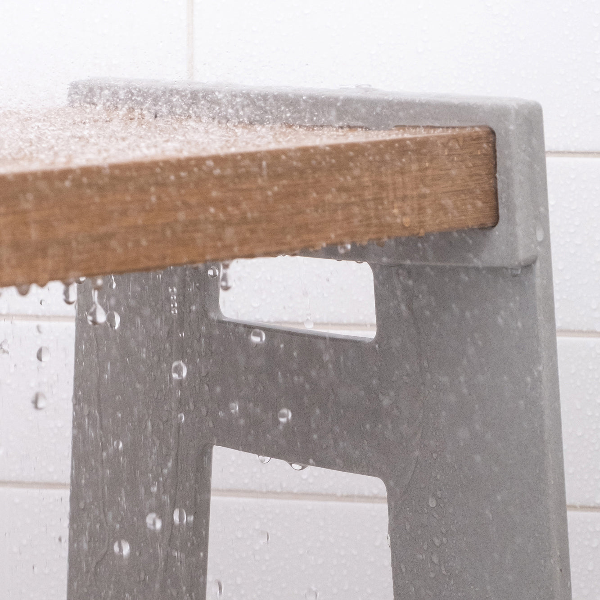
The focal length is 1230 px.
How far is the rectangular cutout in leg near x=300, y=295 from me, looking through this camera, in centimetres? 75.6
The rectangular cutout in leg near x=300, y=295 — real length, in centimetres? 9.4
